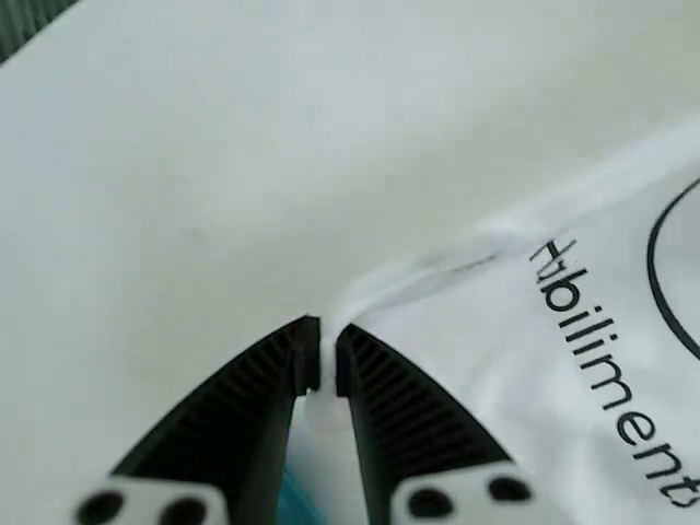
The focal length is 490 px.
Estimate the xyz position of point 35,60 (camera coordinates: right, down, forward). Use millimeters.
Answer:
(-195, -126, 306)

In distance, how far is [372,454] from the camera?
8.6 cm

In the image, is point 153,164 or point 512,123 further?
point 153,164

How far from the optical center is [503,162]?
20.6 cm

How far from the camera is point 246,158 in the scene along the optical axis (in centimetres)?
25.0

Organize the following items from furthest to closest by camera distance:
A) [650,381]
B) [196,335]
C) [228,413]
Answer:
[196,335]
[650,381]
[228,413]

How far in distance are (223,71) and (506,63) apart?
0.463 ft

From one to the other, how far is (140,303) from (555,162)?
0.221 metres

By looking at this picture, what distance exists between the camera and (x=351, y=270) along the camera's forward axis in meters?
0.231

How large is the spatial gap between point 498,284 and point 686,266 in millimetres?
66

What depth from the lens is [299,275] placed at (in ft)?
0.787

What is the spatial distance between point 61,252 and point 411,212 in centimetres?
21.4

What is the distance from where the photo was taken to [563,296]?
0.649 feet

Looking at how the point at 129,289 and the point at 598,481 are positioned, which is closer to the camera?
the point at 598,481

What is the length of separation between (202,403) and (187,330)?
0.576ft

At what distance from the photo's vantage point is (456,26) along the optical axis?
0.213 meters

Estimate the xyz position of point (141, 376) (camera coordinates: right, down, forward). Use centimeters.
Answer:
(-11.6, 6.2, 27.5)

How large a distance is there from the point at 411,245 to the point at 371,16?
4.22 inches

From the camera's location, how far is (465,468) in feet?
0.265

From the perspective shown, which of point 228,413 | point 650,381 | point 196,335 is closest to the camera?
point 228,413

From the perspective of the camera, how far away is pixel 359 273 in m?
0.230

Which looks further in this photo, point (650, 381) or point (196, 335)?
point (196, 335)

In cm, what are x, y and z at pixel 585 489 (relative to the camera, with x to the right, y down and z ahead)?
(9.1, 8.7, 19.1)
